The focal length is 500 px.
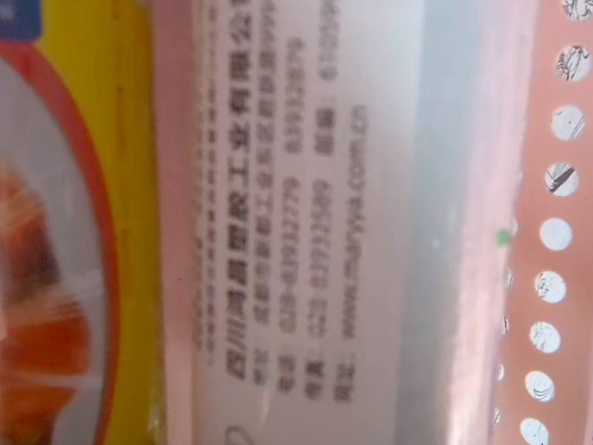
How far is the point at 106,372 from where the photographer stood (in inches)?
3.11

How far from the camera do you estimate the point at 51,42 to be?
6.3cm

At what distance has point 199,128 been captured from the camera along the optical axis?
0.065 m

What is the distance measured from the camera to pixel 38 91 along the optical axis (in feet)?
0.212

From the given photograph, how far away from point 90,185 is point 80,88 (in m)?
0.013

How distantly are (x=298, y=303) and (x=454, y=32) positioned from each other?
0.119 feet

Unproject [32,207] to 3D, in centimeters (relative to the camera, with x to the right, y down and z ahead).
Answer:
(-3.4, -0.2, 6.9)

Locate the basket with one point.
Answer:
(574, 199)

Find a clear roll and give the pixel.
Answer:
(326, 153)

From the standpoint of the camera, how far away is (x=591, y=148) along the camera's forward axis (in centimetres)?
12.2

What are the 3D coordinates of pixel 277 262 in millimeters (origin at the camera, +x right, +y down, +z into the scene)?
(-2, 4, 62)

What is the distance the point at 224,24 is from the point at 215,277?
0.097ft

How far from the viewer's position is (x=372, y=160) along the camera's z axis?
5.9cm

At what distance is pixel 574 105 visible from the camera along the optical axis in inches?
4.84

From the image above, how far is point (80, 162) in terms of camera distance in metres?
0.071

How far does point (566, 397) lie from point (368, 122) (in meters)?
0.113
